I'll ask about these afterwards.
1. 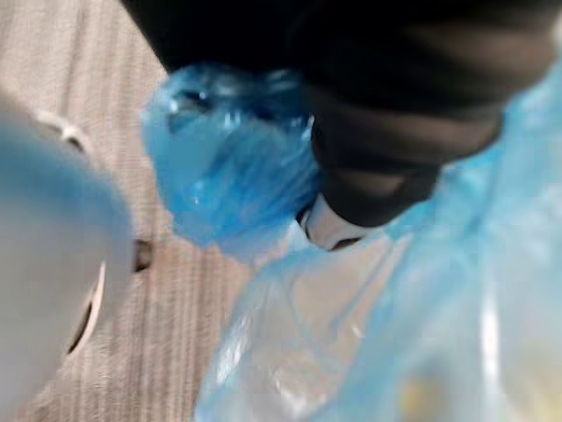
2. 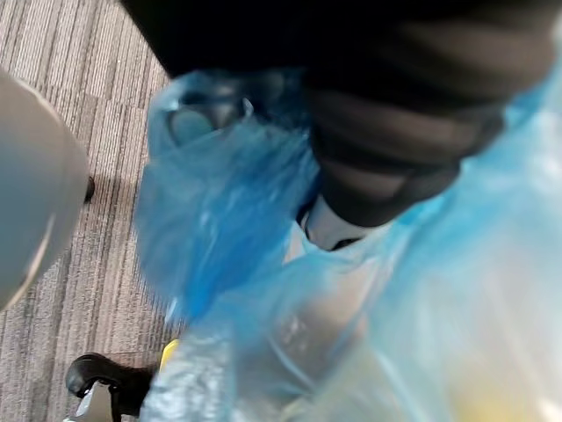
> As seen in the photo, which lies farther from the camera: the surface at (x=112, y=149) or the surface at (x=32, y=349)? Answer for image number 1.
The surface at (x=112, y=149).
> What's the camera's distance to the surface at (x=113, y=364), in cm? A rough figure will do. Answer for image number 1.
47cm.
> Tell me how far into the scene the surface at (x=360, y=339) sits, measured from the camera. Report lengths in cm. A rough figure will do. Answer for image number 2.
16cm.
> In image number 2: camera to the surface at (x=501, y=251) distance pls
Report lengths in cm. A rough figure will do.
19cm.
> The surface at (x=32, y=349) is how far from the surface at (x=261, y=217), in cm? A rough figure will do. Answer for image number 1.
17cm.
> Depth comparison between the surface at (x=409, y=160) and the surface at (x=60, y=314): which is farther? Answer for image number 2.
The surface at (x=60, y=314).
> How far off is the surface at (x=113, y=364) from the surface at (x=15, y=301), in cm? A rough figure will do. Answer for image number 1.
43cm.
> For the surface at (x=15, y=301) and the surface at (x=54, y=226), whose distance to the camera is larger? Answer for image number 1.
The surface at (x=54, y=226).
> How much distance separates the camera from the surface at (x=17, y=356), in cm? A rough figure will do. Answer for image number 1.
14cm.
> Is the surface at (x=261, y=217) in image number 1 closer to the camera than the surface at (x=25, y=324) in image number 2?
Yes.
